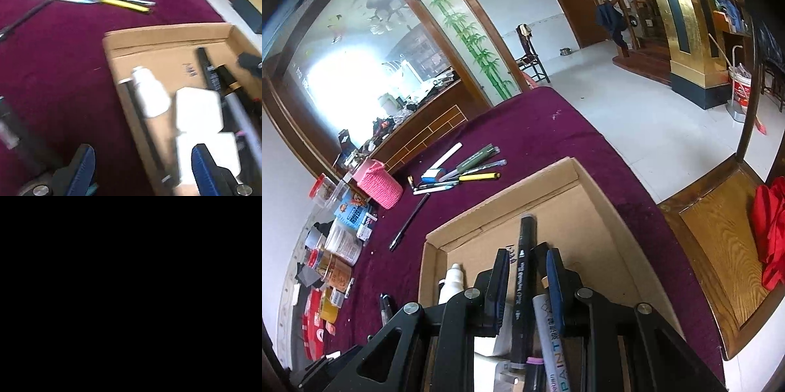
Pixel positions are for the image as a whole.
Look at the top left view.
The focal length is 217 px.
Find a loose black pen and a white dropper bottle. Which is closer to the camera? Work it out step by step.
Loose black pen: pixel (11, 27), depth ≈ 27.9 cm
White dropper bottle: pixel (150, 91), depth ≈ 22.5 cm
Compare the depths: 22.5 < 27.9
Answer: white dropper bottle
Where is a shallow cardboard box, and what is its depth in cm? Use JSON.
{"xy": [171, 44], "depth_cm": 30.0}
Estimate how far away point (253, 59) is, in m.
0.195
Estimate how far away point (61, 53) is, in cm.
27.4
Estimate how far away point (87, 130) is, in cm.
21.7
